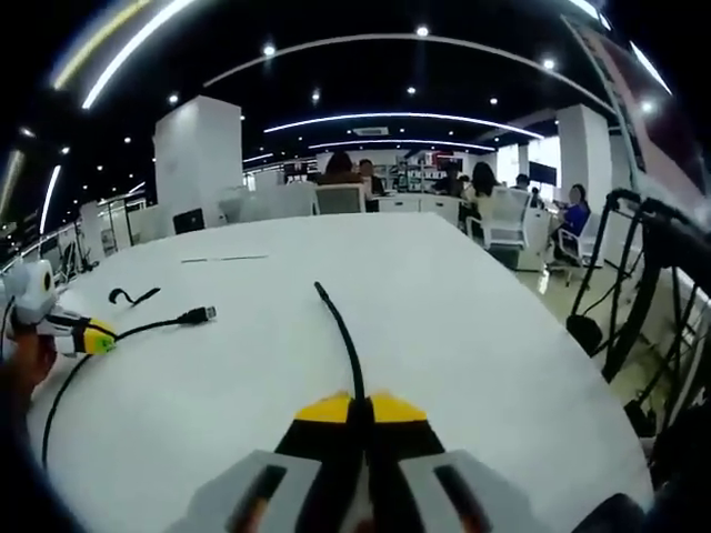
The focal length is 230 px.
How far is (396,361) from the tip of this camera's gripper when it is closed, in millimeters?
48

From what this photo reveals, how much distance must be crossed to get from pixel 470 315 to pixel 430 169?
5770 millimetres

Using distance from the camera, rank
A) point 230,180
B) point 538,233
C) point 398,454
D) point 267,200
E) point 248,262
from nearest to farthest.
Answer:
point 398,454, point 248,262, point 267,200, point 538,233, point 230,180

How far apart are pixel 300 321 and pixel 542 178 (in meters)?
4.58

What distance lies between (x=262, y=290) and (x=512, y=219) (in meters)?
2.22

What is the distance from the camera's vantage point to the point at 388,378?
0.512ft

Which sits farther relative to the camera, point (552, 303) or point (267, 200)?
point (552, 303)

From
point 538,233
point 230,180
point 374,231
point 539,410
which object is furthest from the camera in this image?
point 230,180

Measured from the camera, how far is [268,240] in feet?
1.97

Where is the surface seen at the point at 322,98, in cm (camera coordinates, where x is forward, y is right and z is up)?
(337.0, -67.5, 346.1)

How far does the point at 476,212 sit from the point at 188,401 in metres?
2.41

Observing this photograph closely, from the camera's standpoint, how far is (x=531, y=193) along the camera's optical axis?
1.59 m

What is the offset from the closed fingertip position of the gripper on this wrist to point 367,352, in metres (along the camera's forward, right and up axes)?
(0.056, -0.004, -0.003)

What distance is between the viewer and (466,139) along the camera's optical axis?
5.03 m

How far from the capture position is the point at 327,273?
0.35 meters

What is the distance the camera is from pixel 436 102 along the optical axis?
3.53 metres

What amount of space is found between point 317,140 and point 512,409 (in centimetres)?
656.9

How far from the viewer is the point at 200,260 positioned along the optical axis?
1.594 feet

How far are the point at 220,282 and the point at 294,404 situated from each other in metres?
0.29

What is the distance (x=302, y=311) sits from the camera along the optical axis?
0.818 ft

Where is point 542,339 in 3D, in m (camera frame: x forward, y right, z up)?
(0.168, 0.177, -0.056)

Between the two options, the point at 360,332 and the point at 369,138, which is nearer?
the point at 360,332

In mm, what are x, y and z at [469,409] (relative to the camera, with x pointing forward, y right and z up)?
(121, 71, -82)

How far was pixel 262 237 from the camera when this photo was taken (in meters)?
0.67

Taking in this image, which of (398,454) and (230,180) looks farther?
(230,180)

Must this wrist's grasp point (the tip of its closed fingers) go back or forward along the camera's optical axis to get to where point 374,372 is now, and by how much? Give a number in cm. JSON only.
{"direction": "forward", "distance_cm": 3.4}

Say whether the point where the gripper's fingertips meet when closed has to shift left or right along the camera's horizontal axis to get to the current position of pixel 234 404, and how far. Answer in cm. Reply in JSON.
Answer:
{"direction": "left", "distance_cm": 9.8}
